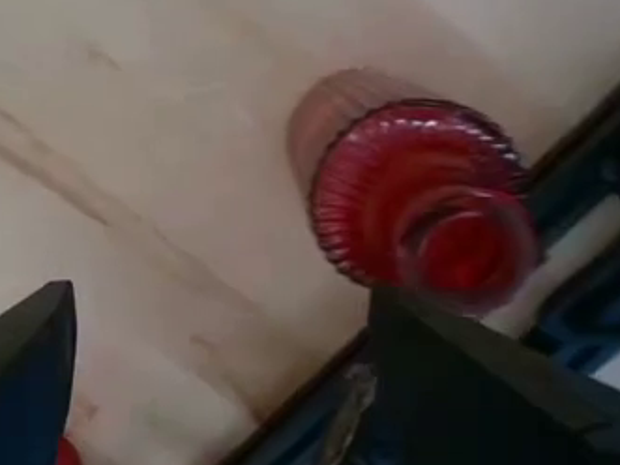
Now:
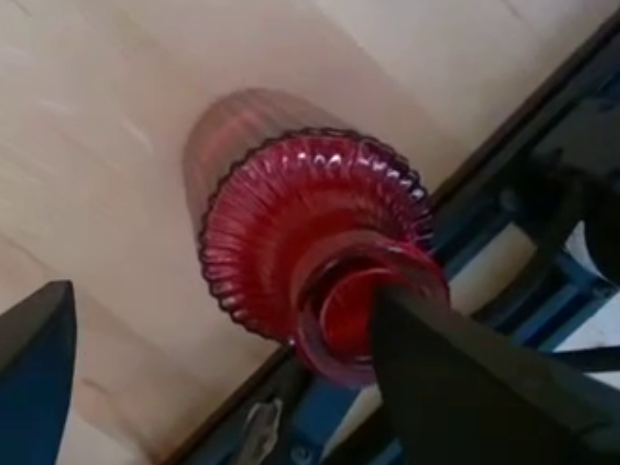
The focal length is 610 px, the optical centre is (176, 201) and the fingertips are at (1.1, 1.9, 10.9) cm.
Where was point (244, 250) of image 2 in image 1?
[349, 206]
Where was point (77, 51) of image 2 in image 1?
[194, 40]
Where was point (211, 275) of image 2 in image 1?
[321, 230]
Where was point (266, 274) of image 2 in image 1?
[369, 226]
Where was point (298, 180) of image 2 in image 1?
[397, 144]
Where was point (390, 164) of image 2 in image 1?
[483, 129]
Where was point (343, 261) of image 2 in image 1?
[439, 208]
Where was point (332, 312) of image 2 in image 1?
[432, 251]
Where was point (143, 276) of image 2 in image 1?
[249, 239]
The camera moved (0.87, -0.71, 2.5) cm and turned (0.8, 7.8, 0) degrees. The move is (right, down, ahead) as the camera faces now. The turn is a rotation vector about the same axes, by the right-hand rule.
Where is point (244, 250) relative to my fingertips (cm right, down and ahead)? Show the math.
Match in image 1: (349, 206)
Lens distortion: small
Without the rotation = (349, 206) rotated by (-0.8, -7.8, 0) degrees = (262, 214)
Parallax in y = 214 - 250 = -36 px
Pixels from centre = 214 - 201 = 13 px
Depth = (focal length * move down - pixels from centre * move ahead) / parallax = (610 * (-0.71) - 13 * 2.5) / (-36) = (-433.1 - 32.5) / (-36) = -465.6 / (-36) = 12.9 cm
Right of the camera = (x - centre x) * depth / focal length = (244 - 176) * 12.9 / 610 = 1.4 cm
Down from the camera = (y - centre y) * depth / focal length = (250 - 201) * 12.9 / 610 = 1.0 cm
Offset = (right, down, depth) - fingertips = (1.4, 1.0, 12.9) - (1.1, 1.9, 10.9) = (0.3, -0.9, 2.0) cm
Between the fingers? no
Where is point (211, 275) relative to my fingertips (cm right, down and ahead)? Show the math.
Match in image 1: (321, 230)
Lens distortion: small
Without the rotation = (321, 230) rotated by (-0.8, -7.8, 0) degrees = (236, 238)
Parallax in y = 238 - 275 = -37 px
Pixels from centre = 238 - 201 = 37 px
Depth = (focal length * move down - pixels from centre * move ahead) / parallax = (610 * (-0.71) - 37 * 2.5) / (-37) = (-433.1 - 92.5) / (-37) = -525.6 / (-37) = 14.2 cm
Right of the camera = (x - centre x) * depth / focal length = (211 - 176) * 14.2 / 610 = 0.8 cm
Down from the camera = (y - centre y) * depth / focal length = (275 - 201) * 14.2 / 610 = 1.7 cm
Offset = (right, down, depth) - fingertips = (0.8, 1.7, 14.2) - (1.1, 1.9, 10.9) = (-0.3, -0.2, 3.3) cm
Between the fingers? no
